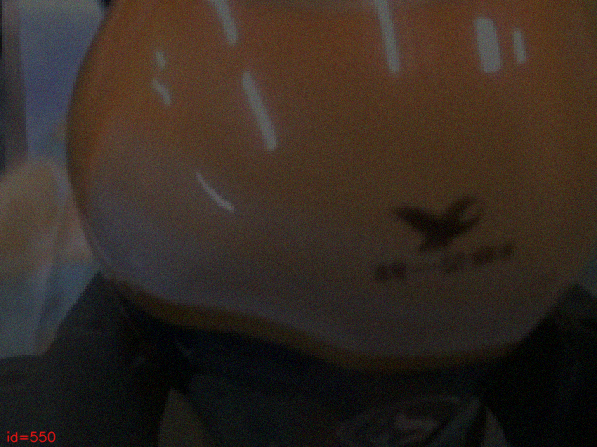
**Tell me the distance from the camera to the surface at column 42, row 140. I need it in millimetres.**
266

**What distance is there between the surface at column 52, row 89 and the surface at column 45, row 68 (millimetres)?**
20

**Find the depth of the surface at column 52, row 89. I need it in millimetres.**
289

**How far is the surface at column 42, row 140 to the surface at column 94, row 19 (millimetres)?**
97

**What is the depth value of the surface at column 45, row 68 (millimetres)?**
300

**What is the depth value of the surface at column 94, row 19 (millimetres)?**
322

